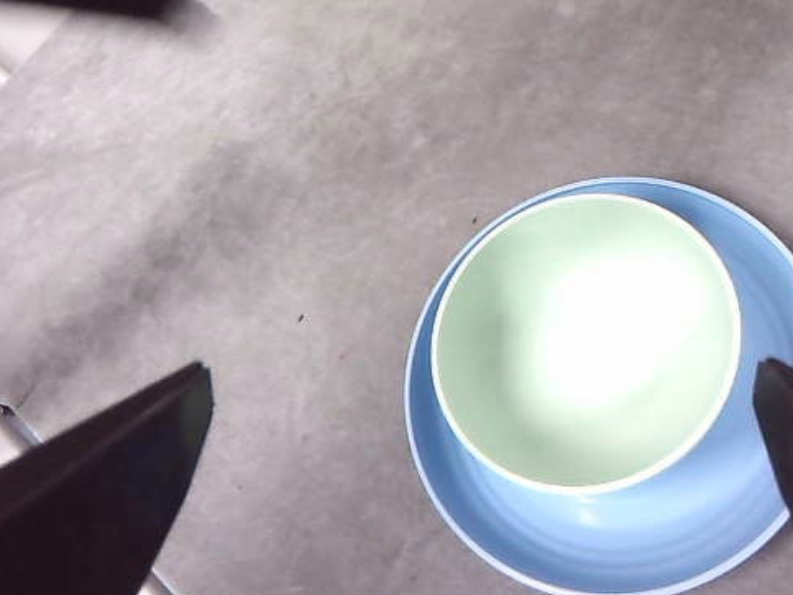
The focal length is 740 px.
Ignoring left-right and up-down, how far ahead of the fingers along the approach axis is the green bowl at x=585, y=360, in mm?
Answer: 212 millimetres
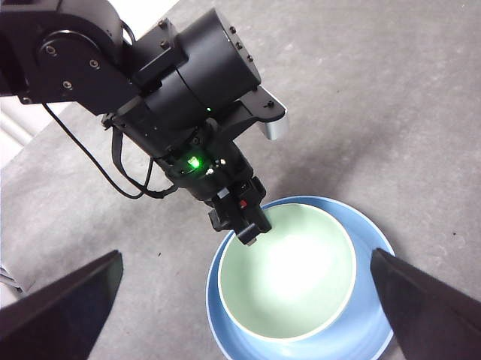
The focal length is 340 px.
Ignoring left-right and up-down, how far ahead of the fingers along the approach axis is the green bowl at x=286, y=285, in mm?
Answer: 193 millimetres
